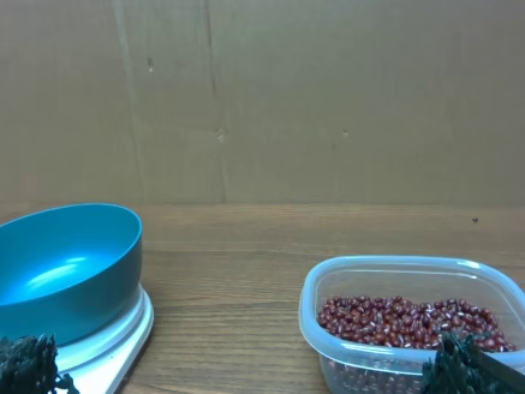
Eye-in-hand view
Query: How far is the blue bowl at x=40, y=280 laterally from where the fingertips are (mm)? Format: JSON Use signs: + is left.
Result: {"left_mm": 212}
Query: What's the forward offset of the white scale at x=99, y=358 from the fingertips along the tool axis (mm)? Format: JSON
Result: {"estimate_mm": 167}
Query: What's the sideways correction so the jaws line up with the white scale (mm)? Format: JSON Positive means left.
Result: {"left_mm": 122}
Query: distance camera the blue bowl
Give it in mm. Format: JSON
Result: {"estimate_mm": 394}
